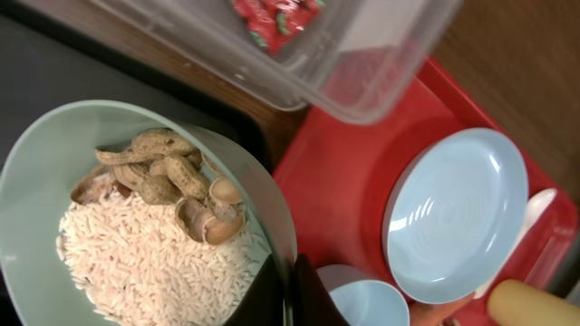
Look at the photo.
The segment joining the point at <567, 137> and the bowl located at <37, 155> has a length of 50.0 centimetres.
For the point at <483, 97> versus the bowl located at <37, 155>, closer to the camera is the bowl located at <37, 155>.
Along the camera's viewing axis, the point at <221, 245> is 12.7 centimetres out.
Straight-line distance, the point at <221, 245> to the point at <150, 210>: 3.5 centimetres.
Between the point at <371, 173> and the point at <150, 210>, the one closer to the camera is the point at <150, 210>.
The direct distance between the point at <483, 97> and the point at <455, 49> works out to 6.2 centimetres.
